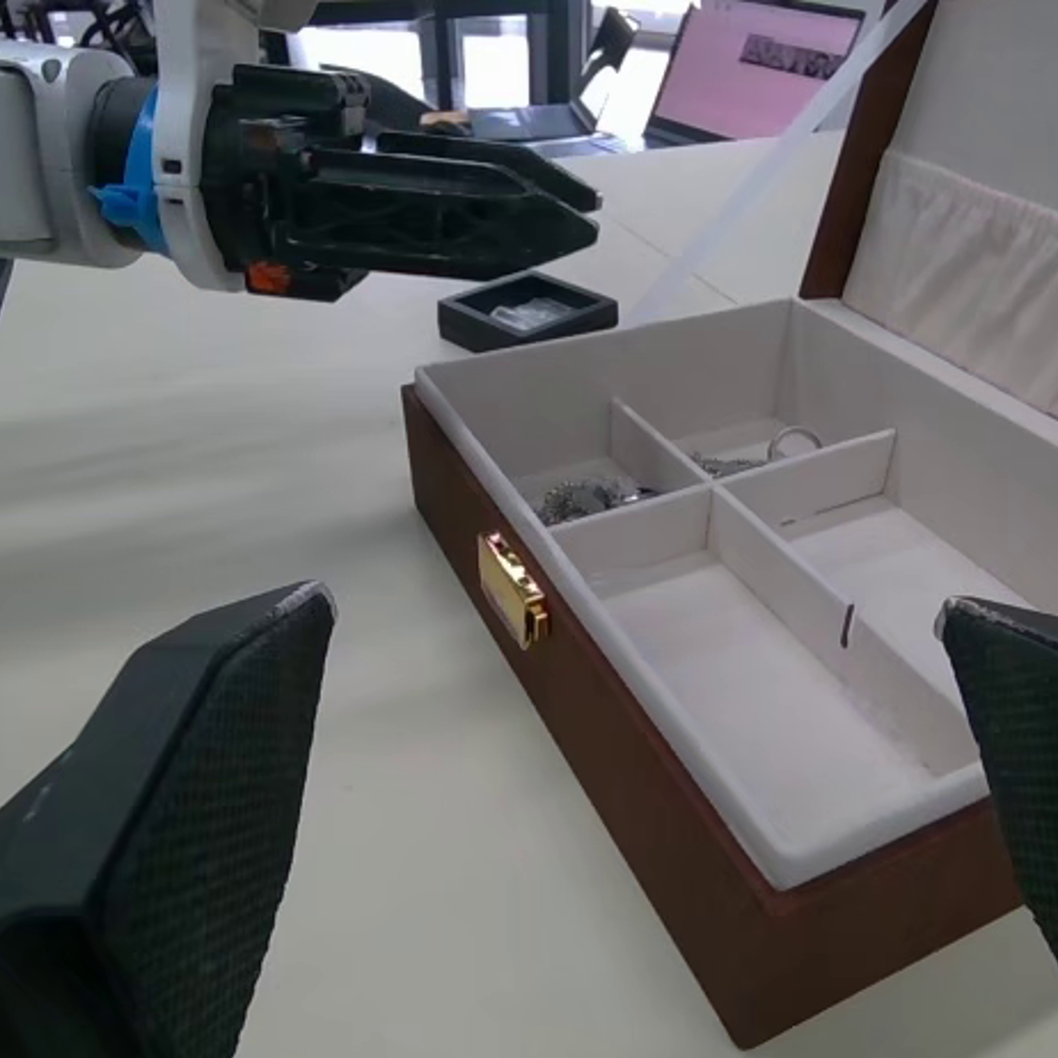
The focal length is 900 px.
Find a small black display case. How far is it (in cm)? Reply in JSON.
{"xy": [468, 321], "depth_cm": 45.9}
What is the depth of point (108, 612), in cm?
29.4
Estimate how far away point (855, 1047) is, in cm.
18.4
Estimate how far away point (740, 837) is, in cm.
16.7
